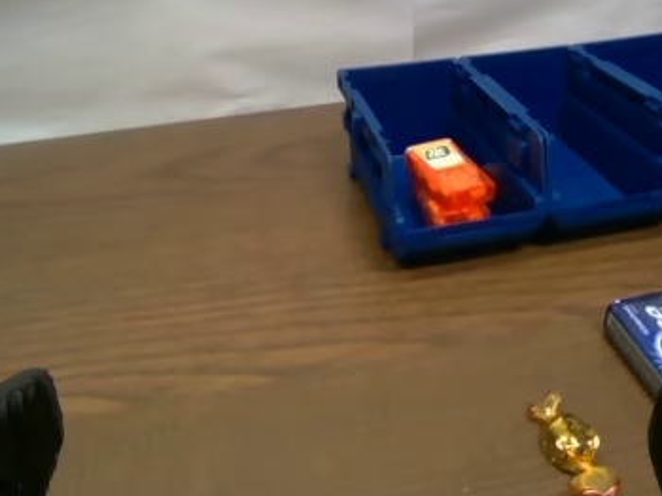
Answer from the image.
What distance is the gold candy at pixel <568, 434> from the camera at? 10.7 inches
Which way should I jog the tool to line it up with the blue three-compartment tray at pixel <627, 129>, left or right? right
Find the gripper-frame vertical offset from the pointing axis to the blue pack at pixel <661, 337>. down by 5.0 inches
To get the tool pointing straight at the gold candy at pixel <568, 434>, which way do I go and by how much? right by 3.6 inches; down by 5.7 inches
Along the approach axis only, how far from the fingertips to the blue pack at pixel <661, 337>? 6.9 inches
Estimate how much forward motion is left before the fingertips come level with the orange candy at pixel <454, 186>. 11.3 inches
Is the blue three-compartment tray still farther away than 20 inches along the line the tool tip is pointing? no
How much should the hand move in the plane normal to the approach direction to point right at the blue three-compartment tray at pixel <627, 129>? right by 7.2 inches; down by 3.4 inches
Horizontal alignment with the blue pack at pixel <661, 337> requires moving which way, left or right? right
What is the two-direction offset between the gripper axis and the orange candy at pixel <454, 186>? right by 2.1 inches; down by 4.0 inches
